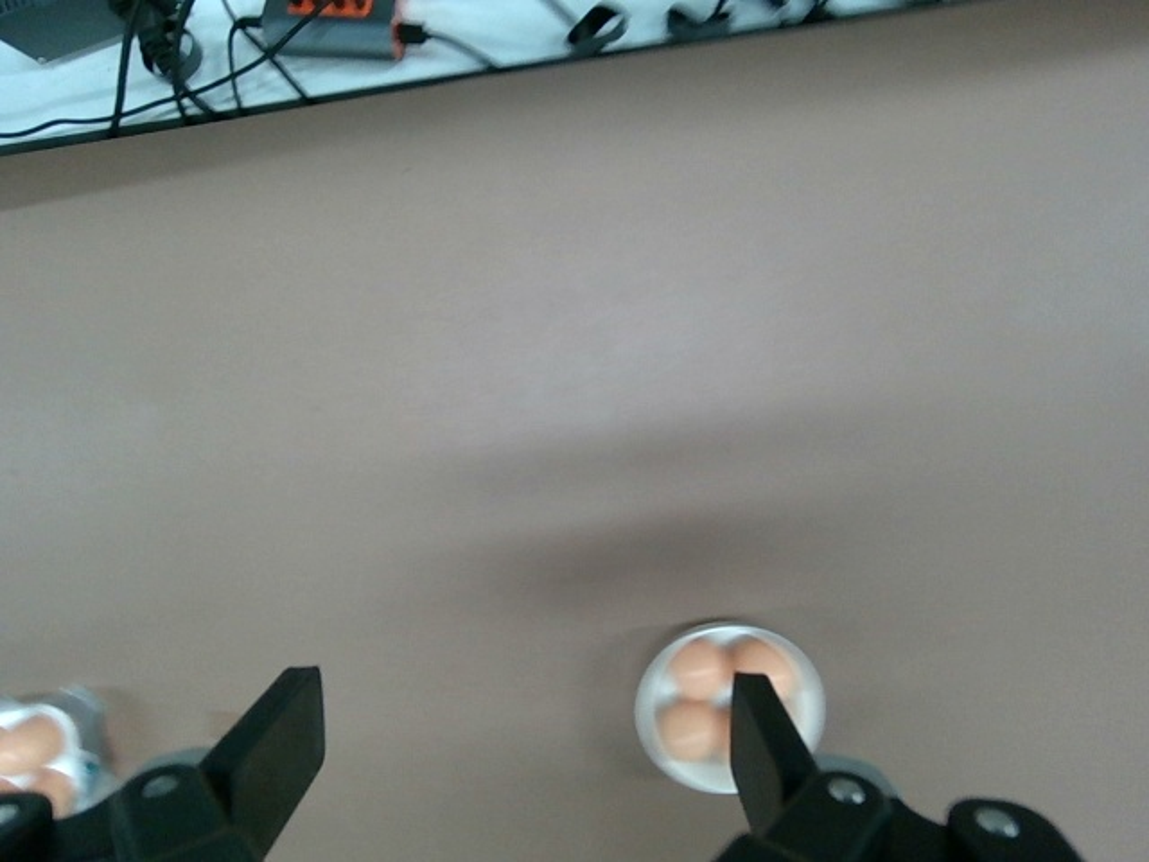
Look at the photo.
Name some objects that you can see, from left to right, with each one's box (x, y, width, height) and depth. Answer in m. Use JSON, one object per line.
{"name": "clear plastic container", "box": [0, 686, 115, 133], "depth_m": 0.516}
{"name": "brown egg", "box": [27, 769, 48, 50], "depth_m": 0.520}
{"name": "white bowl", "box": [636, 621, 190, 173], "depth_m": 0.497}
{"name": "brown egg", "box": [659, 700, 61, 61], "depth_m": 0.474}
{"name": "brown egg", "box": [670, 638, 62, 62], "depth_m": 0.470}

